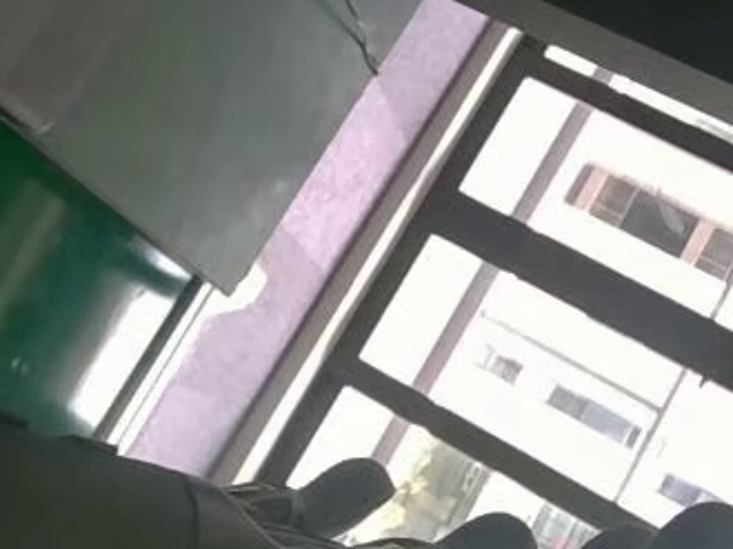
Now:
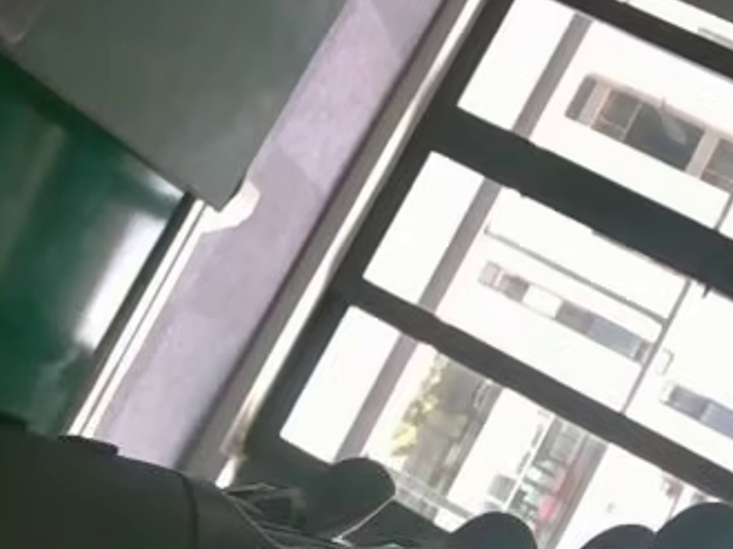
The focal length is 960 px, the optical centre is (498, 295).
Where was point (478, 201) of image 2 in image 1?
[476, 283]
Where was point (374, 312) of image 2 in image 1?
[368, 392]
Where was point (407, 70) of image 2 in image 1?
[411, 153]
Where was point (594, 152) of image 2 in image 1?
[590, 237]
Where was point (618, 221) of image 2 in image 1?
[613, 306]
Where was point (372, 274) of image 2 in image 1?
[367, 354]
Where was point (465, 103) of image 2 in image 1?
[466, 187]
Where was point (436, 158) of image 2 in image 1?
[435, 240]
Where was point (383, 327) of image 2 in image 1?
[376, 408]
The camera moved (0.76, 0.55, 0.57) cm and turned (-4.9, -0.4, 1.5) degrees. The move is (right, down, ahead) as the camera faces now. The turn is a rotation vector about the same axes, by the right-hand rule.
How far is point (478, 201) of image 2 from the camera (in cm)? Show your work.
Same point in image 1: (476, 283)
Lens distortion: small
Corrected for the turn = (476, 283) rotated by (4.9, 0.4, -1.5) degrees = (481, 201)
Disparity in x = 481 - 478 = 3 px, too small to triangulate
Estimated depth ≈ 297.0 cm
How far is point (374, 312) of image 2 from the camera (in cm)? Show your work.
Same point in image 1: (368, 392)
Lens distortion: small
Corrected for the turn = (368, 392) rotated by (4.9, 0.4, -1.5) degrees = (377, 313)
Disparity in x = 377 - 374 = 3 px, too small to triangulate
Estimated depth ≈ 295.2 cm
